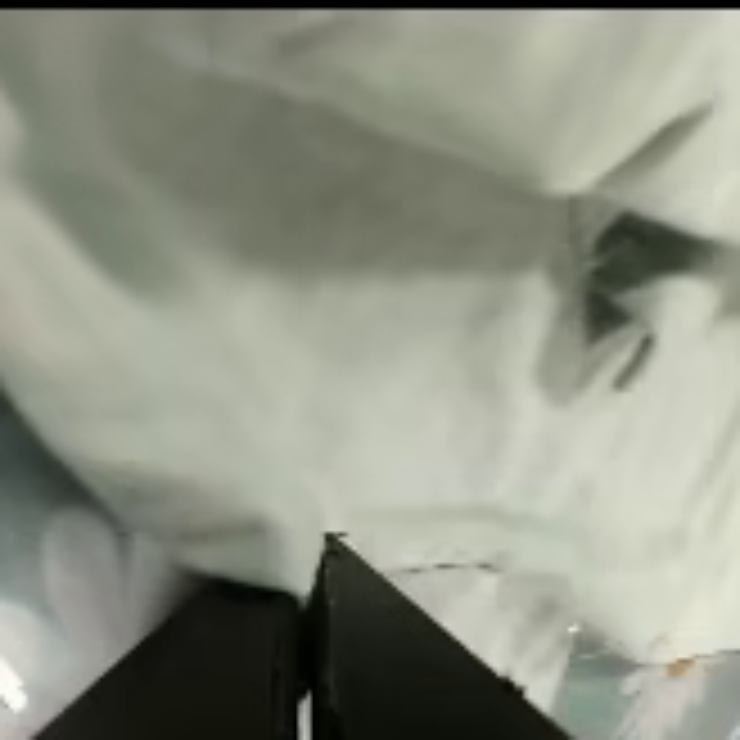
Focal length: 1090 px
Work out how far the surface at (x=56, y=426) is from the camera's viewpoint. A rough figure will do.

Around 16 centimeters.

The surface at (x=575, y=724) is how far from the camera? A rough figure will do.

Around 39 centimeters.

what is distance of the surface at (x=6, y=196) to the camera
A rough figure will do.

Around 14 centimeters.

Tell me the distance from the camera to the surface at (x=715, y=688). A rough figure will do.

Around 51 centimeters.

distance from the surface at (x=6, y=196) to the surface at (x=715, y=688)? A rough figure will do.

Around 46 centimeters.

